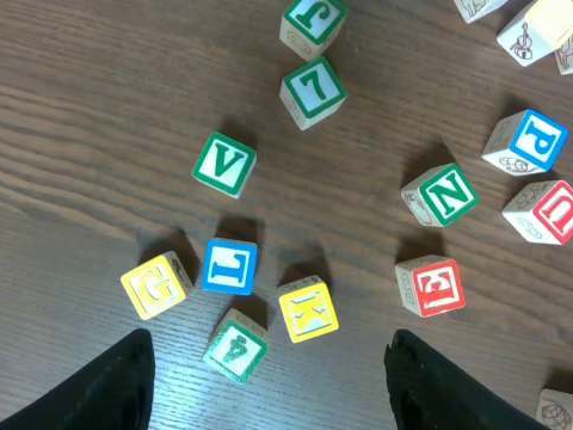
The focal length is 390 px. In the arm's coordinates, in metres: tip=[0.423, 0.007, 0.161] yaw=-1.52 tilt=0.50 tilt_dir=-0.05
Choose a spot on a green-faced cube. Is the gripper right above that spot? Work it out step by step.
Green-faced cube: at (441, 197)
Going straight down, the gripper lands at: (253, 281)
Error right in the image ~ 0.114 m
Error up in the image ~ 0.052 m
Image right, in the arm's axes = (cos(yaw), sin(yaw)) = (cos(-1.52), sin(-1.52)) = (0.051, -0.999)
Image up, in the arm's axes = (-sin(yaw), cos(yaw)) = (0.999, 0.051)
Move = error right * image right + error up * image up = 0.114 * (0.051, -0.999) + 0.052 * (0.999, 0.051) = (0.058, -0.111) m
New position = tip + move = (0.423, 0.007) + (0.058, -0.111) = (0.481, -0.104) m
Distance to move = sqrt(0.058**2 + (-0.111)**2) = 0.125 m
Lined up (within 0.02 m)? 0.125 >= 0.02, so no
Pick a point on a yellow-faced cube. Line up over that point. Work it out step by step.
Yellow-faced cube: at (158, 282)
Going straight down, the gripper lands at: (253, 281)
Error right in the image ~ -0.057 m
Error up in the image ~ -0.001 m
Image right, in the arm's axes = (cos(yaw), sin(yaw)) = (cos(-1.52), sin(-1.52)) = (0.051, -0.999)
Image up, in the arm's axes = (-sin(yaw), cos(yaw)) = (0.999, 0.051)
Move = error right * image right + error up * image up = -0.057 * (0.051, -0.999) + (-0.001) * (0.999, 0.051) = (-0.004, 0.057) m
New position = tip + move = (0.423, 0.007) + (-0.004, 0.057) = (0.419, 0.064) m
Distance to move = sqrt((-0.004)**2 + 0.057**2) = 0.057 m
Lined up before moving (within 0.02 m)? 0.057 >= 0.02, so no
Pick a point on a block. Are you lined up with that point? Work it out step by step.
Block: at (314, 94)
Going straight down, the gripper lands at: (253, 281)
Error right in the image ~ 0.036 m
Error up in the image ~ 0.113 m
Image right, in the arm's axes = (cos(yaw), sin(yaw)) = (cos(-1.52), sin(-1.52)) = (0.051, -0.999)
Image up, in the arm's axes = (-sin(yaw), cos(yaw)) = (0.999, 0.051)
Move = error right * image right + error up * image up = 0.036 * (0.051, -0.999) + 0.113 * (0.999, 0.051) = (0.115, -0.030) m
New position = tip + move = (0.423, 0.007) + (0.115, -0.030) = (0.538, -0.023) m
Distance to move = sqrt(0.115**2 + (-0.030)**2) = 0.119 m
Lined up (within 0.02 m)? 0.119 >= 0.02, so no
